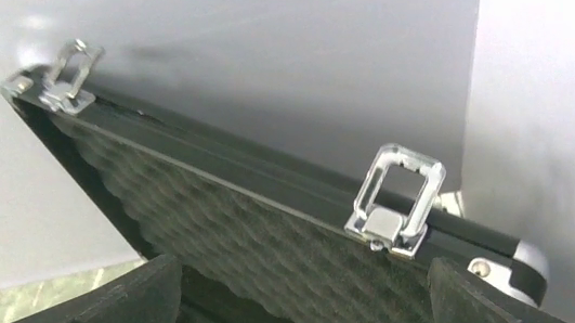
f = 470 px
From fingertips to the chrome latch at 393,230, what's the distance?
Answer:
4.0 centimetres
